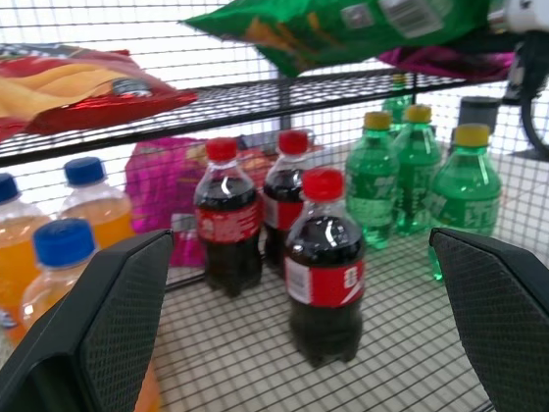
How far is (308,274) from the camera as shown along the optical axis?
271 millimetres

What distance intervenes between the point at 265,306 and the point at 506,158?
2.036ft

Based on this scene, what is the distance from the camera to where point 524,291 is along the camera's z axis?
6.8 centimetres

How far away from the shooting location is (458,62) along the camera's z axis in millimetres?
241

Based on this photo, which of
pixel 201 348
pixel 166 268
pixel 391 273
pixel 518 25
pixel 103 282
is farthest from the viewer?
pixel 391 273

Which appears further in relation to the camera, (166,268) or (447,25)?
(447,25)

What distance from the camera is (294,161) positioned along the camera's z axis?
363 millimetres

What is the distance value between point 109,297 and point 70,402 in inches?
0.65

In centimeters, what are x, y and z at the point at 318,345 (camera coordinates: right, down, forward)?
(3.3, 10.6, 29.3)

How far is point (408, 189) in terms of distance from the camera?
45.1 cm

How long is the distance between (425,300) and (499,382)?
0.319 metres

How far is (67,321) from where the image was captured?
61 mm

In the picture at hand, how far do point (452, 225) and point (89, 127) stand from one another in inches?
12.68

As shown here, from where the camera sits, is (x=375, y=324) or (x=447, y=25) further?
(x=375, y=324)

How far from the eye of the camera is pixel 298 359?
31.3cm

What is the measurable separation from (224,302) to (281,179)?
0.437ft

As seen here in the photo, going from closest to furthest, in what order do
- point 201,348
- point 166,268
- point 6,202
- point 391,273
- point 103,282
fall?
point 103,282
point 166,268
point 6,202
point 201,348
point 391,273

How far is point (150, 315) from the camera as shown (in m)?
0.085

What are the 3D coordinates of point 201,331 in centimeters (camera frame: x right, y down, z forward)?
(-6.5, 11.2, 34.5)

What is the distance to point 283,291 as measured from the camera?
1.291ft

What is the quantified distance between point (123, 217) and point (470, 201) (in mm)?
300

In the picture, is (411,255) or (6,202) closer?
(6,202)

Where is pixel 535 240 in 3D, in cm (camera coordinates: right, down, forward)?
(31.1, 4.2, 46.2)
